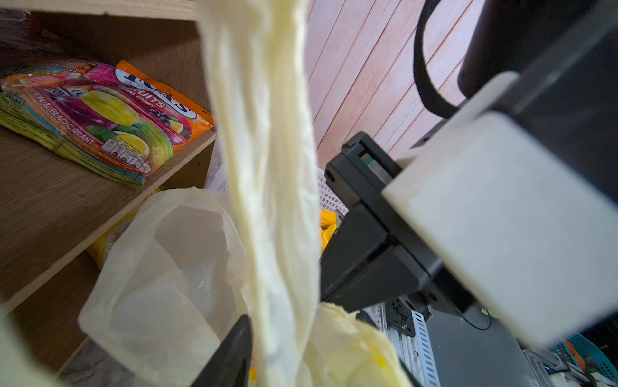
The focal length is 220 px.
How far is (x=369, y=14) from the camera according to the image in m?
0.546

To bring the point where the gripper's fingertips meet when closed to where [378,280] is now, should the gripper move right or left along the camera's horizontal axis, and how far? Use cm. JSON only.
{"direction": "right", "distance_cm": 3.6}

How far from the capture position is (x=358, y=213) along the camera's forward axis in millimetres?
105

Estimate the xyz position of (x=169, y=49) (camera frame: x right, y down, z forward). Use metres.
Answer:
(-0.171, -0.179, 0.277)

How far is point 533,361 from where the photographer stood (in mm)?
630

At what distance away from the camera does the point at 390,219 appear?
4.07 inches

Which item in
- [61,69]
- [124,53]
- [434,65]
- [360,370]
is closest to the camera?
[360,370]

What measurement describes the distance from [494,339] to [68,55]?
40.55 inches

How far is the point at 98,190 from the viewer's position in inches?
7.54

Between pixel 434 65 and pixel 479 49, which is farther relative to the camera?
pixel 434 65

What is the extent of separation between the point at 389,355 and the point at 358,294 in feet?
0.117

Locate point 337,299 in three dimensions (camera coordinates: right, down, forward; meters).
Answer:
(0.017, 0.045, 0.106)

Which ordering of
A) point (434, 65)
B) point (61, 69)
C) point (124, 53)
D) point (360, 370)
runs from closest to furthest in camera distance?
1. point (360, 370)
2. point (61, 69)
3. point (124, 53)
4. point (434, 65)

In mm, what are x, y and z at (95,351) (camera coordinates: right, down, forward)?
(-238, 162, 247)

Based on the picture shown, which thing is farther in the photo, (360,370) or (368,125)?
(368,125)

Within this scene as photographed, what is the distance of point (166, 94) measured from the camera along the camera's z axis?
28.1 cm

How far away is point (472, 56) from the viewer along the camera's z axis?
0.361 ft

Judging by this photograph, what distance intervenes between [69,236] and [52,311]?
0.156m

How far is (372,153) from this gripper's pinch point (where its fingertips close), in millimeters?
85

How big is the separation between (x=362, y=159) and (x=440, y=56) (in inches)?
25.29

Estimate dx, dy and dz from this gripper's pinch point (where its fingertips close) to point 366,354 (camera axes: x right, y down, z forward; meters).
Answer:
(0.021, -0.005, -0.025)

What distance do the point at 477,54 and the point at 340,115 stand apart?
608 mm

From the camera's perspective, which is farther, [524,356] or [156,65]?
[524,356]

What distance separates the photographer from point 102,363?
24.4cm

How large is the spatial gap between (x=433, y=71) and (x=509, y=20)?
0.611 m

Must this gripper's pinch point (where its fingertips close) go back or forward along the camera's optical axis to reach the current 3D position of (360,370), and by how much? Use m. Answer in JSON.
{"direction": "back", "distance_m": 0.028}

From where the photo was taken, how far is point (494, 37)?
0.315 feet
